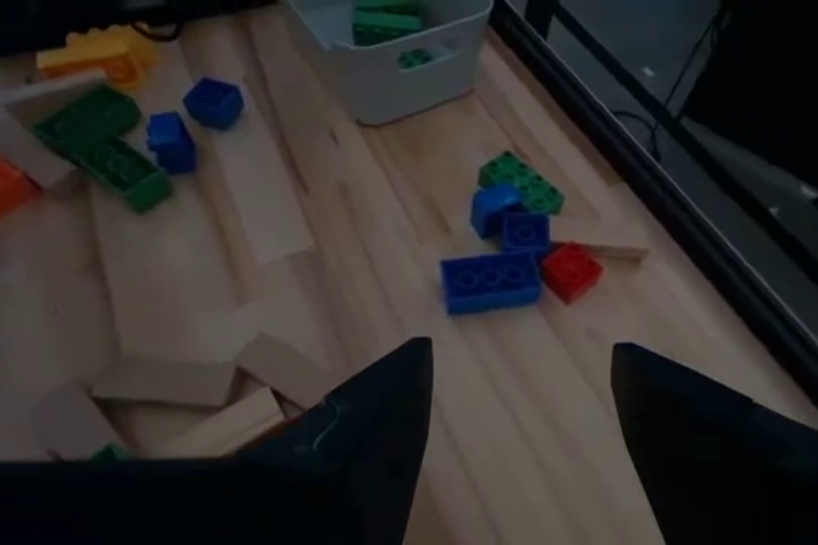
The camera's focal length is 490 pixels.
In this gripper-camera view, which is closer to the fingertips: the orange brick at pixel 14,189 or the blue brick at pixel 493,282? Return JSON.
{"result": "blue brick"}
Versus the pale plastic bin at pixel 384,91, is the orange brick at pixel 14,189 further right or further left in the image? Return JSON.
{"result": "left"}
Say whether the orange brick at pixel 14,189 appears up or down from the pale plastic bin at pixel 384,91 in the image. Return JSON.
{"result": "down"}
Would the fingertips move past the pale plastic bin at pixel 384,91 with the gripper advancing 200 mm? Return JSON.
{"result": false}
